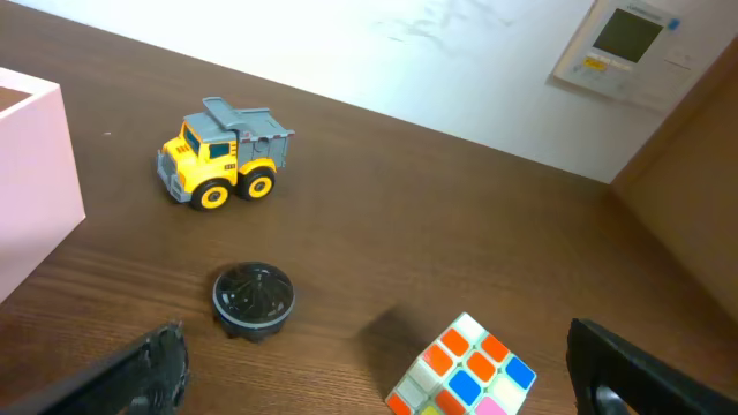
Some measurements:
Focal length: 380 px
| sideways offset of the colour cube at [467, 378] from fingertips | Right: 6 centimeters. |
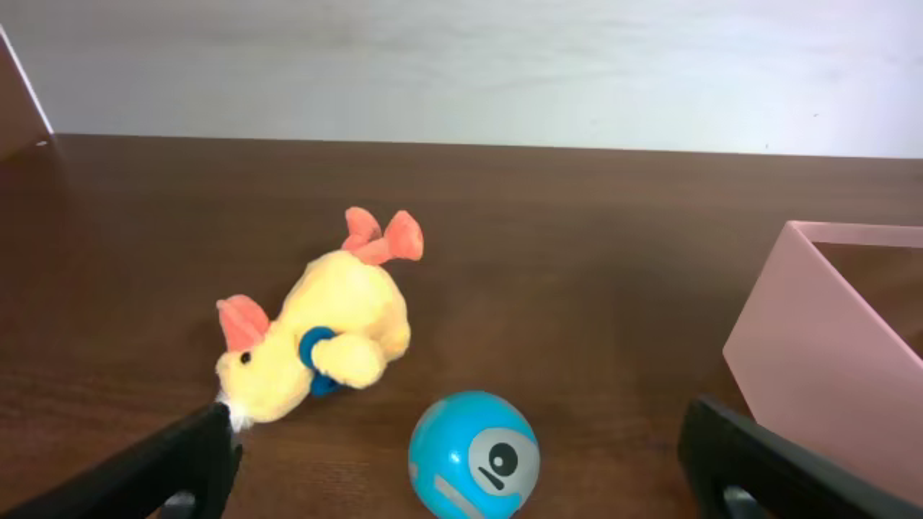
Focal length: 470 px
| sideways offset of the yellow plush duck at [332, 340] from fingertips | Left: 7 centimeters. |
